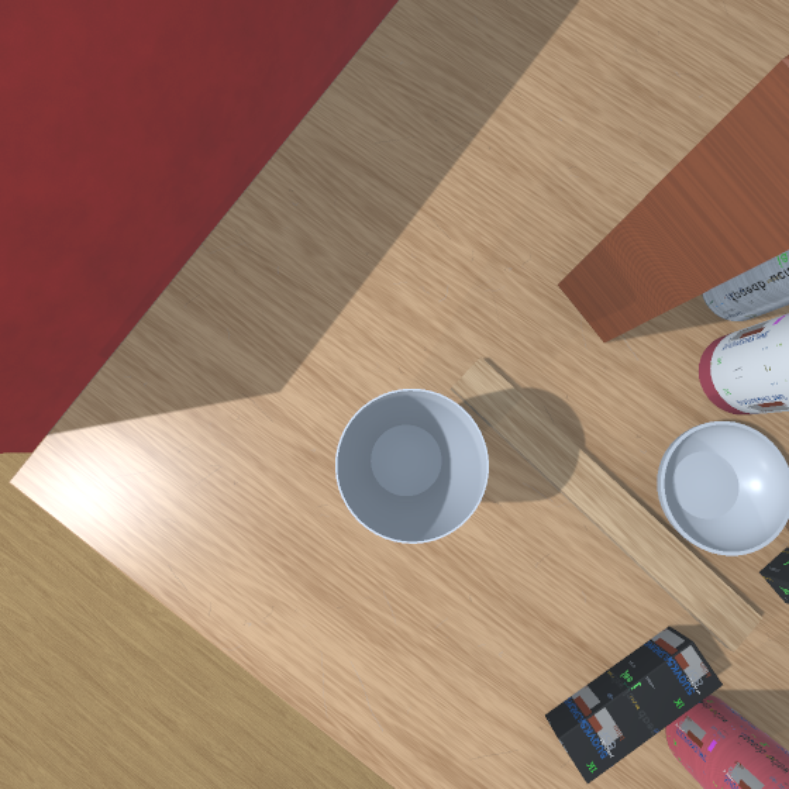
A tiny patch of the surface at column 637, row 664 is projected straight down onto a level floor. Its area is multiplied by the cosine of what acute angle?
~90 degrees
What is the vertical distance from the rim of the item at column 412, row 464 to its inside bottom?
~11.6 cm
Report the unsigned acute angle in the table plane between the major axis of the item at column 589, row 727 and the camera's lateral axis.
~33 degrees
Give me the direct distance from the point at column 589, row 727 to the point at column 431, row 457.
~20.7 cm
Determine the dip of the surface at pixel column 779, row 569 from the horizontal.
~89 degrees
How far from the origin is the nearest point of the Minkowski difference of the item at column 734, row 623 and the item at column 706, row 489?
~0.6 cm
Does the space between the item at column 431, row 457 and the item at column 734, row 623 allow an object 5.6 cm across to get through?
no
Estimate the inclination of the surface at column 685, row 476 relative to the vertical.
~90 degrees
